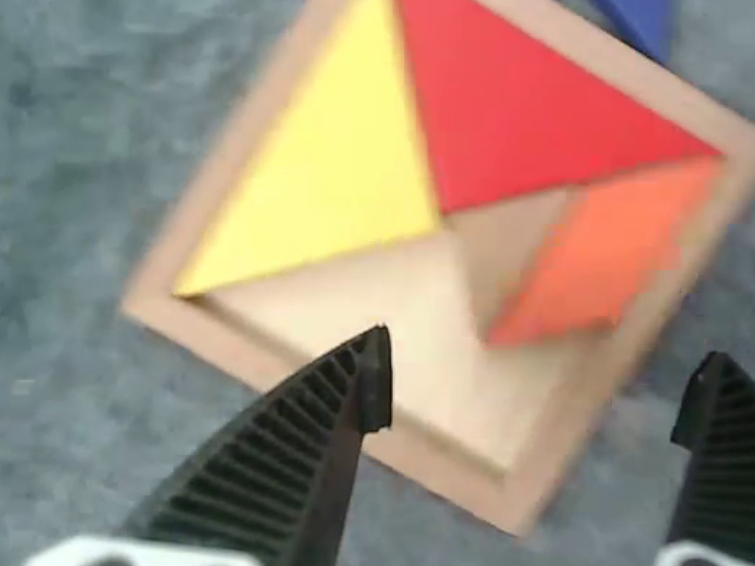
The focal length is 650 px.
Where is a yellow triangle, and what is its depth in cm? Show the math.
Position in the image: (319, 160)
Opposite edges: (272, 128), (435, 229)
Size in the image = sqrt((435 - 272)^2 + (229 - 128)^2) = 192 px
Real size ≈ 4.9 cm
Depth = focal length * real size / size in the image = 650 * 4.9 / 192 = 16.6 cm
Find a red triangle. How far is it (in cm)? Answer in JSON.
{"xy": [521, 90], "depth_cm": 16.1}
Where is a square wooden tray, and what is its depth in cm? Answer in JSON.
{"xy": [264, 120], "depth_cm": 16.7}
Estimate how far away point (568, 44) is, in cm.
16.0
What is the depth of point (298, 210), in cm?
16.6
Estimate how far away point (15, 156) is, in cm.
17.2
